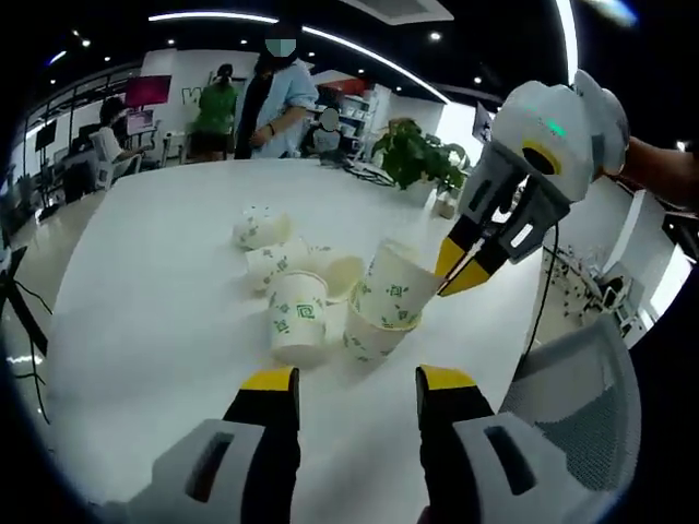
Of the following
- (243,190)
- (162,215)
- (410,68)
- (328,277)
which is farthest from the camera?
(410,68)

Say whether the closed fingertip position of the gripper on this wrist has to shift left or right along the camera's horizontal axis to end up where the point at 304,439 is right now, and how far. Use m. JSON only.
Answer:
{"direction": "left", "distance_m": 0.044}

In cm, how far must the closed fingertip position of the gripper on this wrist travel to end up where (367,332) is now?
7.9

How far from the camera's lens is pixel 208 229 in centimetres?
39.5

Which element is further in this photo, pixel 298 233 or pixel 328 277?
pixel 298 233

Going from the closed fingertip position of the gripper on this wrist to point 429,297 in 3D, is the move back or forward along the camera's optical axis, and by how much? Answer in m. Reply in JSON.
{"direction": "forward", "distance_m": 0.063}

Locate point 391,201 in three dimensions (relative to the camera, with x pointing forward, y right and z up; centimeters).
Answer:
(81.6, 13.1, 22.5)

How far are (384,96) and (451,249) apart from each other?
6.697 m

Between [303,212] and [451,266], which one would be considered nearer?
[451,266]

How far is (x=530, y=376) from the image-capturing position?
28.1 cm

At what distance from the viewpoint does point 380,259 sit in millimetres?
189

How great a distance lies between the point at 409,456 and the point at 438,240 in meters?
0.553

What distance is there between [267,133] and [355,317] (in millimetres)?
1026

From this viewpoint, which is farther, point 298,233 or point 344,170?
point 344,170

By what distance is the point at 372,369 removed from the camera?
24.7 cm

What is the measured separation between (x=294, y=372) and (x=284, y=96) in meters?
1.216

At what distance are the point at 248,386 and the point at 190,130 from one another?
2373 mm

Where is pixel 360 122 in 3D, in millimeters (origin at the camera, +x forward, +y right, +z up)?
(5135, 141, 3579)

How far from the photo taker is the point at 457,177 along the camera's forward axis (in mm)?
754

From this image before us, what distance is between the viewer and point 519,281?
549 mm

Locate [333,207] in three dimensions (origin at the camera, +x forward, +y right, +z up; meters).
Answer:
(0.627, -0.060, 0.153)

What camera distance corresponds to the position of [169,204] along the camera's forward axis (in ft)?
1.445

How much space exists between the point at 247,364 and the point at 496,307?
453 millimetres

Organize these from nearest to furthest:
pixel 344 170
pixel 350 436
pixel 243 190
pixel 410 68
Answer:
pixel 350 436 → pixel 243 190 → pixel 344 170 → pixel 410 68

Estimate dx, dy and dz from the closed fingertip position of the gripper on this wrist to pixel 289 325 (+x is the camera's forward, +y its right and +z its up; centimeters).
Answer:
(8.3, -5.9, -0.8)

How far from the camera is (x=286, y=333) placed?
203 millimetres

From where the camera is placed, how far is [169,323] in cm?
21.1
